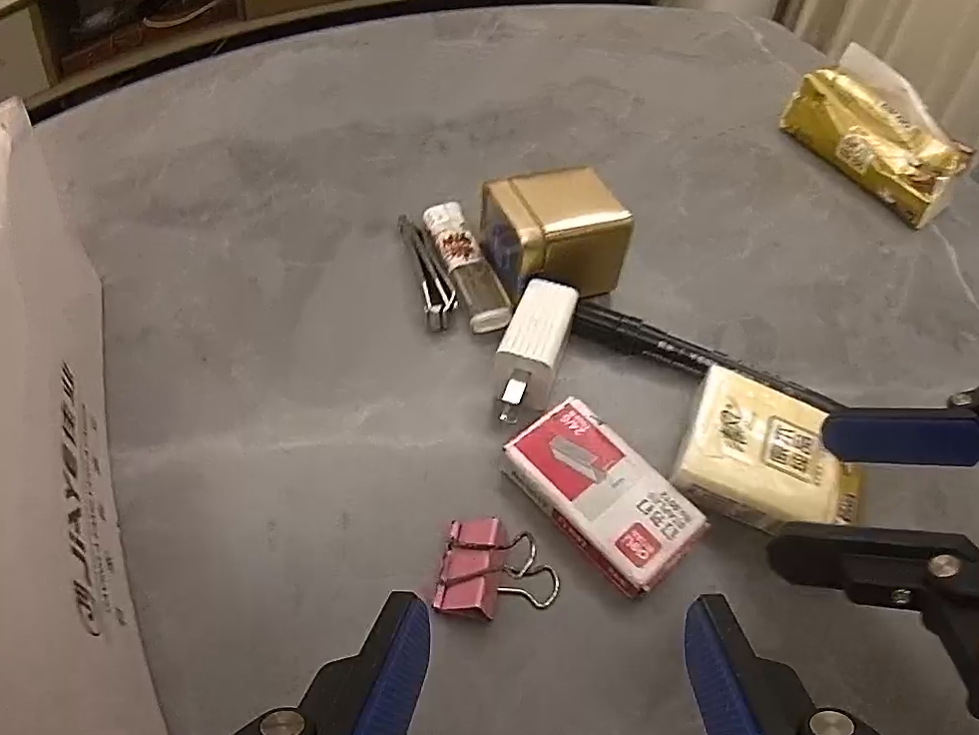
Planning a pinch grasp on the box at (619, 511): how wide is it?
3.8 cm
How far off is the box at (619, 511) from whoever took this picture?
20.6 cm
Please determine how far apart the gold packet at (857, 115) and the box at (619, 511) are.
35.6 cm
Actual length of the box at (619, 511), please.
7.0 cm
